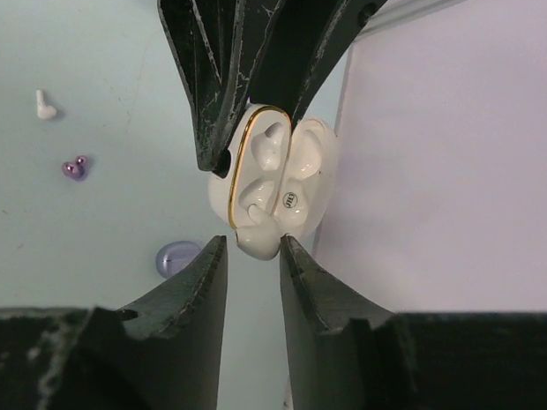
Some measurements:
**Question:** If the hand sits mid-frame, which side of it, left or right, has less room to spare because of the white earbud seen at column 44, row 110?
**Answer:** left

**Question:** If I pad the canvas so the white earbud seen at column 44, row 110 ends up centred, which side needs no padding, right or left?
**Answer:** right

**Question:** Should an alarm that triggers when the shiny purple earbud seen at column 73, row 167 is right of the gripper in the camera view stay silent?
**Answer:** yes

